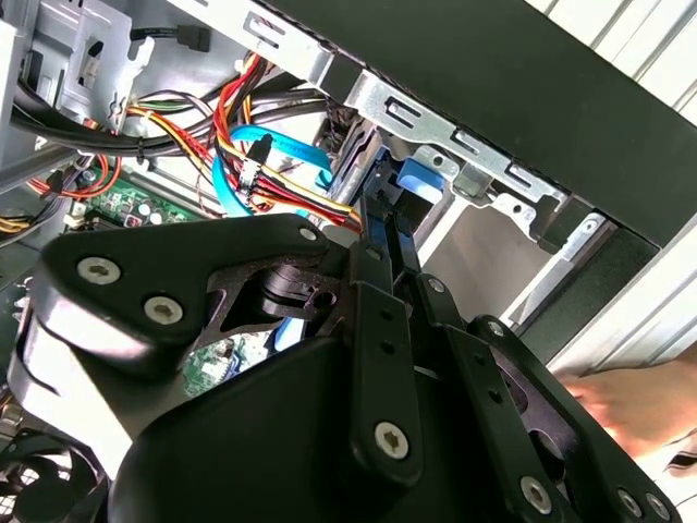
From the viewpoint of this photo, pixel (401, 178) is 15 cm away.
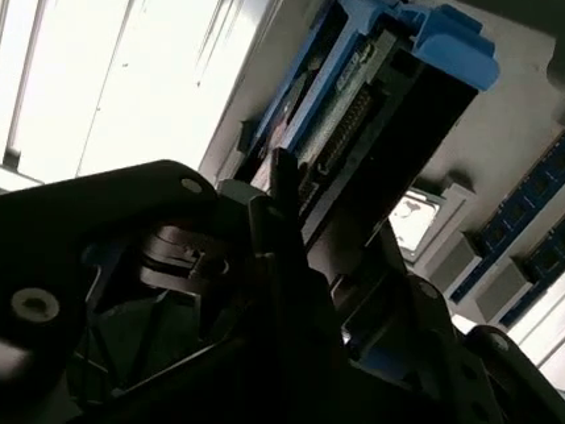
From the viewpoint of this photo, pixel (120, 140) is 28 cm away.
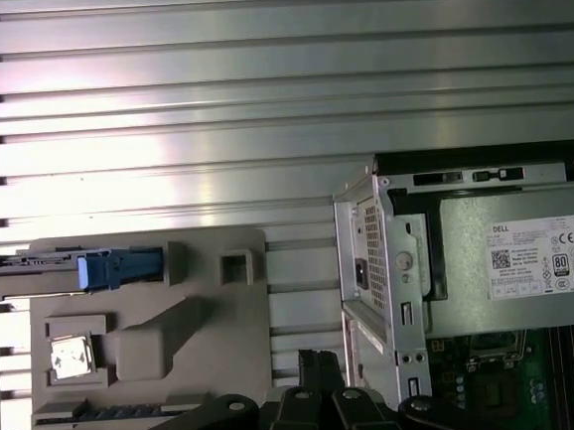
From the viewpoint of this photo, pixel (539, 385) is 34 cm away.
